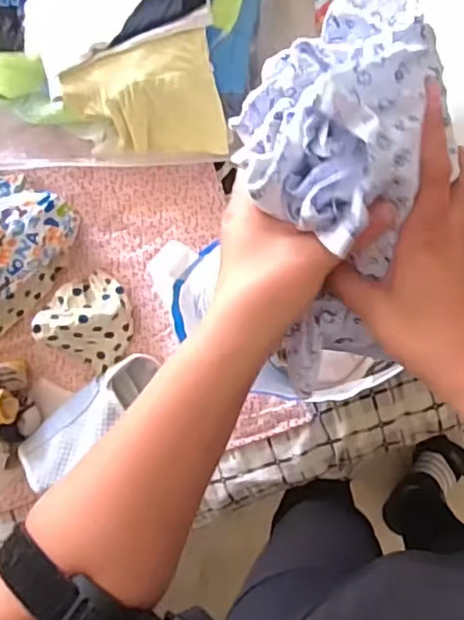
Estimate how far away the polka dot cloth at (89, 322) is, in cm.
75.2
